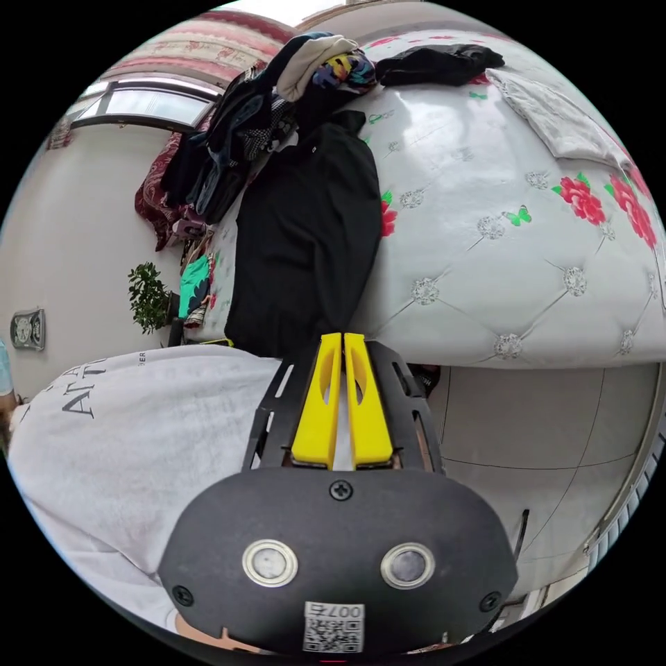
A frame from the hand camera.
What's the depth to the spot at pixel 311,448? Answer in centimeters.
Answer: roughly 6.1 centimeters
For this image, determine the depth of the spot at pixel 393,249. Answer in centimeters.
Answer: roughly 23.9 centimeters
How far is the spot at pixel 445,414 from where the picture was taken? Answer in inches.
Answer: roughly 32.1 inches
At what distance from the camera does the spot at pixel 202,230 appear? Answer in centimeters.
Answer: roughly 100.9 centimeters
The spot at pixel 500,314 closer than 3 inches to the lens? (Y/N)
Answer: N
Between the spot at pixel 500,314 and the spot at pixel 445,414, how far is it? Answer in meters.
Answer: roughly 0.836 meters
